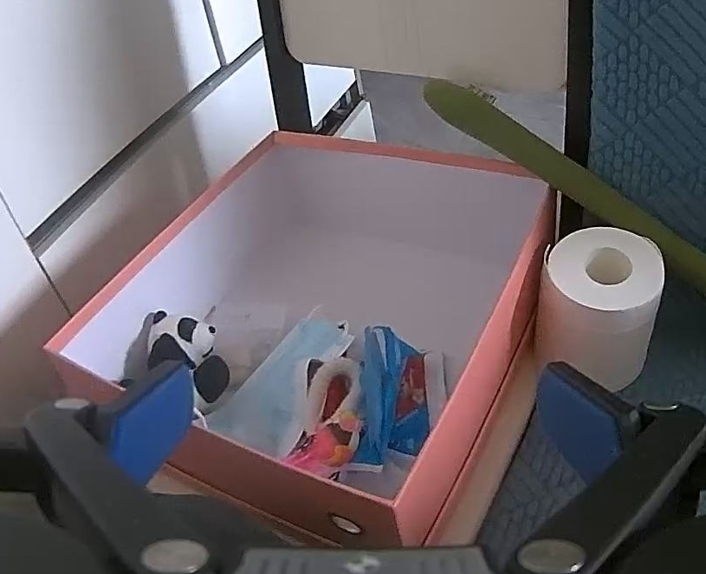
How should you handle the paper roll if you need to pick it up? Grip it gently around its sides so the soft paper isn't crushed or torn.
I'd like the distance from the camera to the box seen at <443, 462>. Approximately 41 cm
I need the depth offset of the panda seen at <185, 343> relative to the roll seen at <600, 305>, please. Approximately 12 cm
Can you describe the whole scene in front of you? An open box with a salmon-pink outside and a white inside holds a small black-and-white panda toy, a light blue face mask and some colourful items, including a blue package. A white paper roll stands to the right of the box, with a long green object behind it. My two gripper fingers with blue pads reach in from the bottom of the view, and there are white panels on the left.
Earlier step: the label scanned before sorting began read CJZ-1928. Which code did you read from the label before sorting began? CJZ-1928
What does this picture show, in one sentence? It shows a gripper with blue pads facing an open pinkish box of small items, with a white paper roll beside it.
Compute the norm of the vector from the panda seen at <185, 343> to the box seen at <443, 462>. Approximately 25 cm
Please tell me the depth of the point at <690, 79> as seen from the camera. Approximately 42 cm
